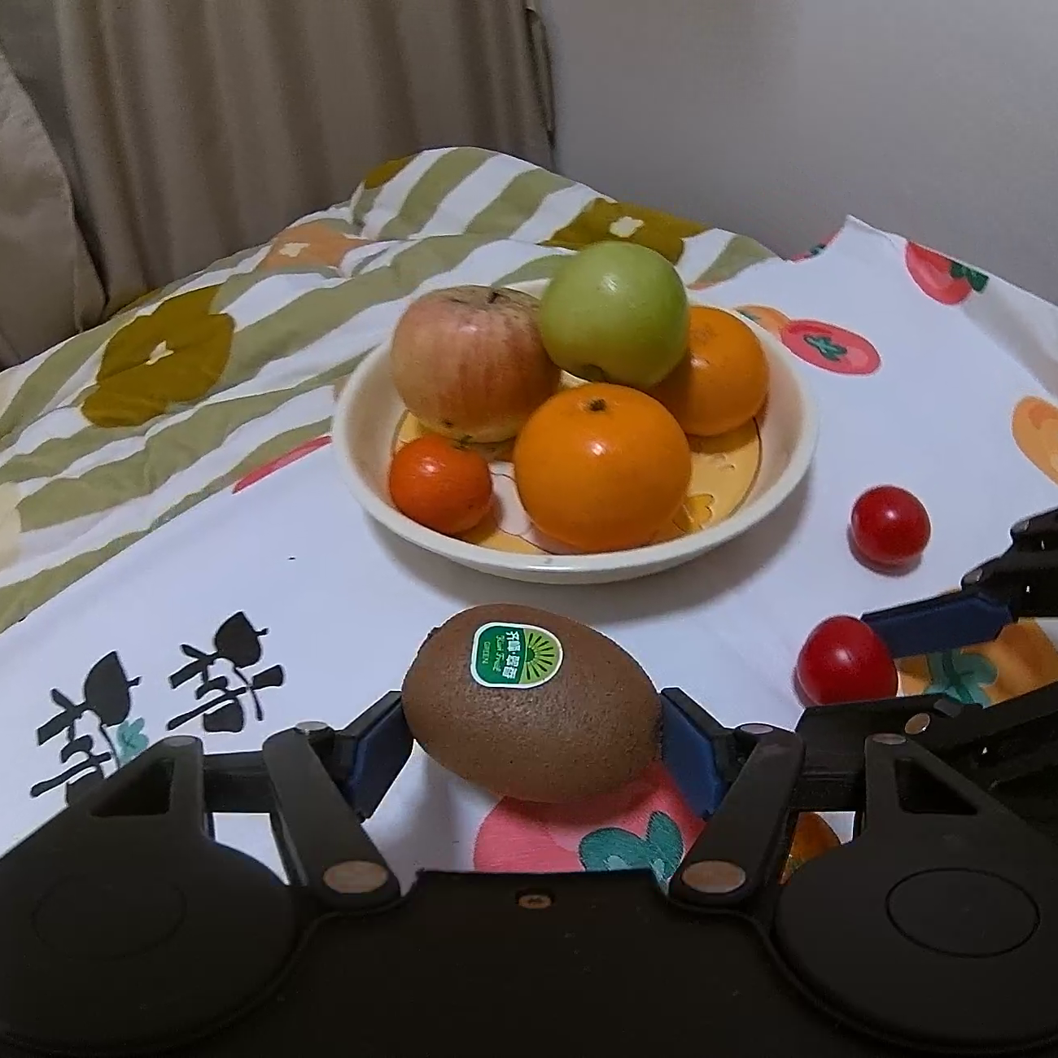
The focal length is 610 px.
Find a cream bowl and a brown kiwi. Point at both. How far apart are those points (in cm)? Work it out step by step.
Cream bowl: pixel (789, 456), depth ≈ 21.4 cm
Brown kiwi: pixel (532, 713), depth ≈ 13.1 cm
Difference across the image ≈ 12.2 cm
Depth difference = 21.4 − 13.1 = 8.3 cm
Total distance = √(difference across the image² + depth difference²) = √(12.2² + 8.3²) = 14.8 cm
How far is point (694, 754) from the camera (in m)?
0.119
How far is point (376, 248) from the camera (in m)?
0.856
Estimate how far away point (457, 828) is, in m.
0.168
